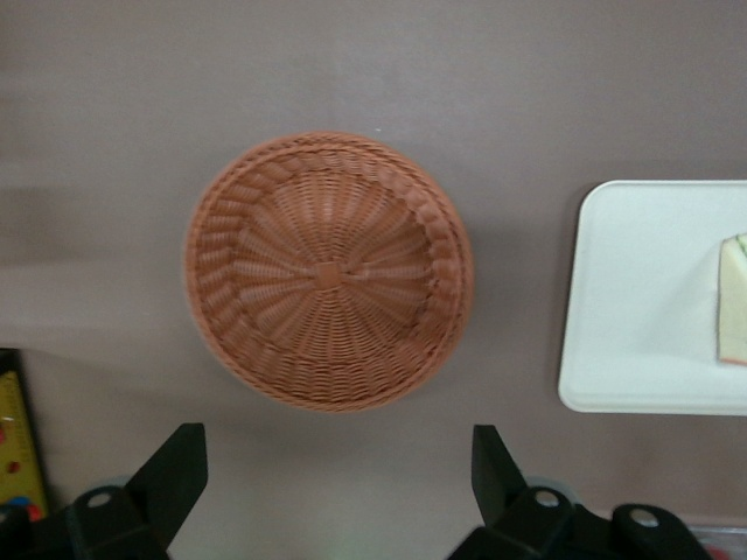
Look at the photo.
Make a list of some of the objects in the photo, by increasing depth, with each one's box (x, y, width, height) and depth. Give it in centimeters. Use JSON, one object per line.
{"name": "round wicker basket", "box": [186, 132, 288, 280], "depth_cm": 49.6}
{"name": "white tray", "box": [559, 181, 188, 234], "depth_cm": 50.8}

